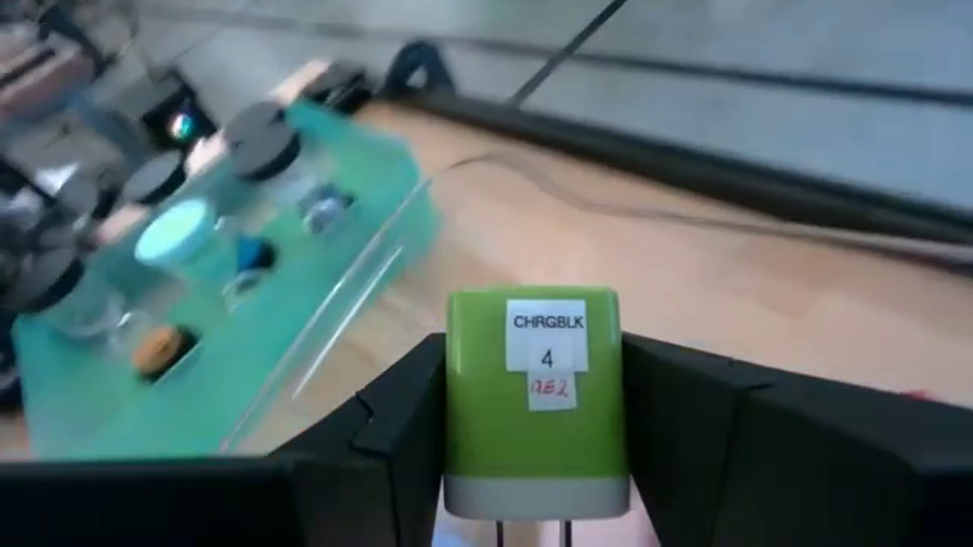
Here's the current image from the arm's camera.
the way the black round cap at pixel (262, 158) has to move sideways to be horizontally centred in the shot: right.
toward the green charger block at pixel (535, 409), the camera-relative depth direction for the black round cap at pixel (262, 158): closer
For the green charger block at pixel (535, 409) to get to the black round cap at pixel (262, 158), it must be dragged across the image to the left.
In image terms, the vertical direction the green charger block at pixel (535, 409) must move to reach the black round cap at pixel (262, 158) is up.
